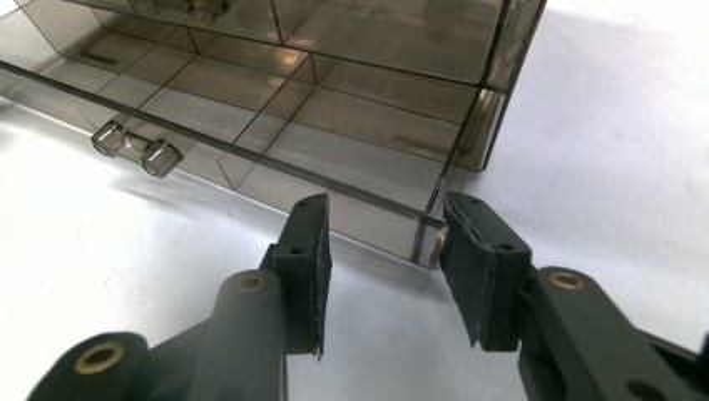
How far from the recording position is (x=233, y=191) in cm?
14.1

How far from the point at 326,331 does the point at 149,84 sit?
0.516 ft

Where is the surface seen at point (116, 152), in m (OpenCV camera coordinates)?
(-0.081, -0.016, 0.123)

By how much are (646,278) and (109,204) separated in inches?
7.63

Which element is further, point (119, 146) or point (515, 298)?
point (119, 146)

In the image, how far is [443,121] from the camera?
0.504 ft

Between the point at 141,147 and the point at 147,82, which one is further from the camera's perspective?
the point at 147,82

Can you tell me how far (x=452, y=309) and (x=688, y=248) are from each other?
0.269ft

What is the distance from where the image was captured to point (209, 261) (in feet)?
0.417

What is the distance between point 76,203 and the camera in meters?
0.145

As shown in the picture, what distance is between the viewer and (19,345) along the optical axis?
11.5cm

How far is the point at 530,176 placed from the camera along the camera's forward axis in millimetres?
138

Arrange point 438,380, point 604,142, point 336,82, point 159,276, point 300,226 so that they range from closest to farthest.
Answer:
1. point 300,226
2. point 438,380
3. point 159,276
4. point 604,142
5. point 336,82

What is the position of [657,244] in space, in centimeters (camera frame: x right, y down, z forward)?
(10.2, 1.5, 12.1)

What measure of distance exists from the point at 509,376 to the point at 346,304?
1.99 inches

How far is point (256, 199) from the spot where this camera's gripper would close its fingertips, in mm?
51

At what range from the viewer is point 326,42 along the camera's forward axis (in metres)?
0.124

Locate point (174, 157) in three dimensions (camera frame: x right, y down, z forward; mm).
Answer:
(-56, -13, 114)

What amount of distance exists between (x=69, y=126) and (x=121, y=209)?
0.065 m

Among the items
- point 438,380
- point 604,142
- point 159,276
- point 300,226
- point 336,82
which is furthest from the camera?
point 336,82

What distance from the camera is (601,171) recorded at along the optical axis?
0.138m

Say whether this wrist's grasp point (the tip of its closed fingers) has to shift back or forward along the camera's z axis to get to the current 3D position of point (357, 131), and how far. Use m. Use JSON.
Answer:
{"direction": "forward", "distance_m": 0.044}

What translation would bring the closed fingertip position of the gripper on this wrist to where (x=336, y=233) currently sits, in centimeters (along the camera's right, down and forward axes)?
(-1.4, 0.4, 0.1)

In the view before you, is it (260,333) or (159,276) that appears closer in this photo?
(260,333)

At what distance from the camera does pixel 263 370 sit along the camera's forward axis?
0.048m

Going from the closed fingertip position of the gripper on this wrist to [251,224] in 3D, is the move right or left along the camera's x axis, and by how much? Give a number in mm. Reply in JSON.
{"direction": "left", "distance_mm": 46}

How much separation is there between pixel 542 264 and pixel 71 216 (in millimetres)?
175
